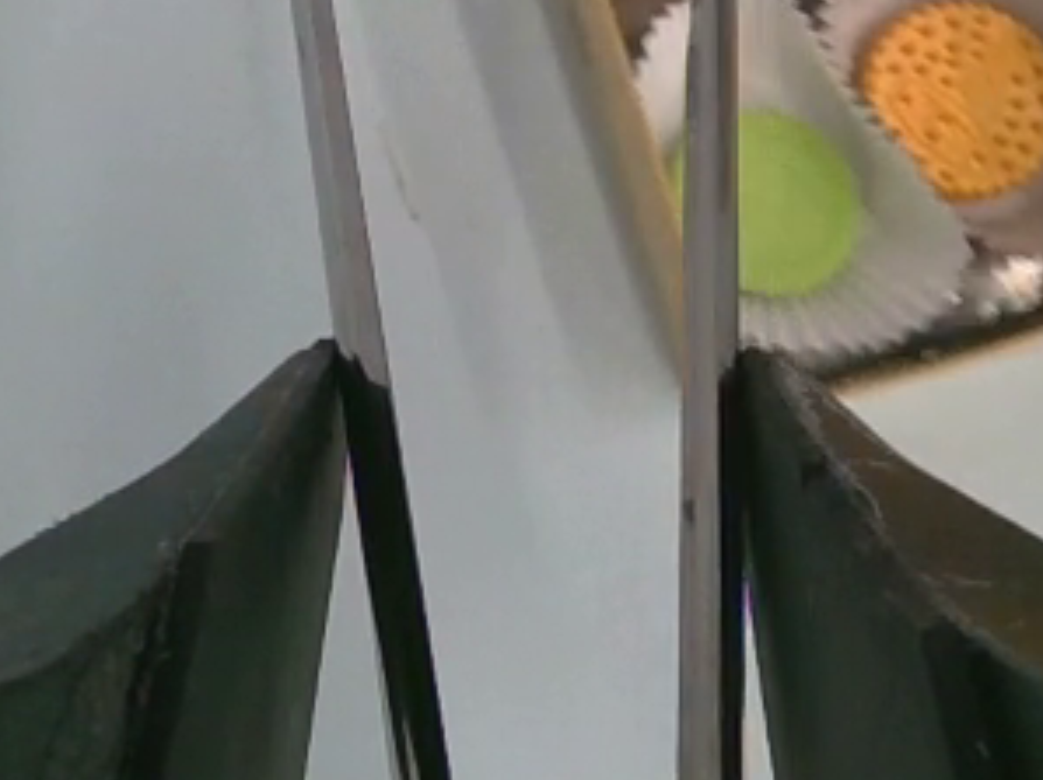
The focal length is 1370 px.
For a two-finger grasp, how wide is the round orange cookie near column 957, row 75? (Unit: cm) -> Approximately 4.1cm.
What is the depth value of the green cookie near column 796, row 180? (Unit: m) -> Approximately 0.312m.
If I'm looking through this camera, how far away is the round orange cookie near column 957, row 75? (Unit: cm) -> Approximately 31.9cm.
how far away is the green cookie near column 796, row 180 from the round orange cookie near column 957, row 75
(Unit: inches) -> Approximately 1.8in.
